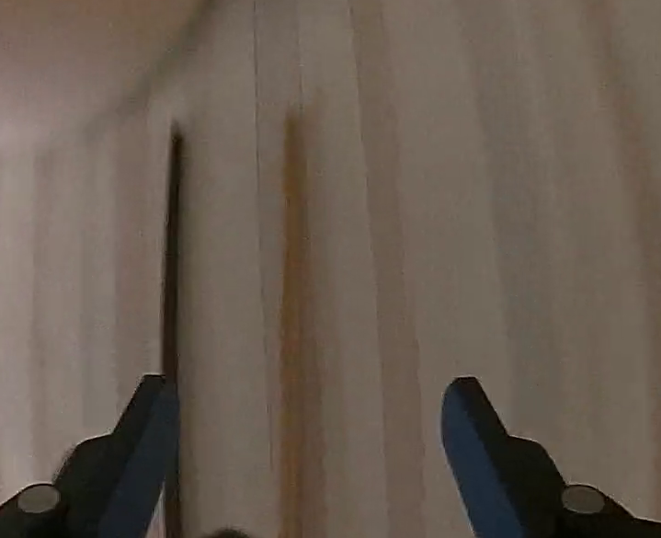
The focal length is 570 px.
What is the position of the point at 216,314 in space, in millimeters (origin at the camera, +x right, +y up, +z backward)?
(-36, -14, -175)

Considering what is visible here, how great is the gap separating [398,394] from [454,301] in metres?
0.03

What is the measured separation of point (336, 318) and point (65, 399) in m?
0.09

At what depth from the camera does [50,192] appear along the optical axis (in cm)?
18.2

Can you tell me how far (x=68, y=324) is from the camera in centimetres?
17.3

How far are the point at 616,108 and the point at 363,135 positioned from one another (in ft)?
0.27

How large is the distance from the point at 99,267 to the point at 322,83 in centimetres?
9.5

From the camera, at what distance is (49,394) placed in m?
0.17

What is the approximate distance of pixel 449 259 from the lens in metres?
0.17

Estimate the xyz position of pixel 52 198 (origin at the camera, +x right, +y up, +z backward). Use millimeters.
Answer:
(-98, 24, -181)

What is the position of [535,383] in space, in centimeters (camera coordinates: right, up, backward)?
(6.0, -3.4, -15.5)

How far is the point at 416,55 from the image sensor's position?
0.572ft

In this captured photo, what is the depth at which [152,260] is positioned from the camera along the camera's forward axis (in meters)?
0.17

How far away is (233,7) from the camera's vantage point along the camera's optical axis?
0.629ft

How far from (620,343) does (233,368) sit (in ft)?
0.39

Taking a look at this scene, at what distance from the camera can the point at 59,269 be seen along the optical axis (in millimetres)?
176

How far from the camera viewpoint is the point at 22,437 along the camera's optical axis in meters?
0.17
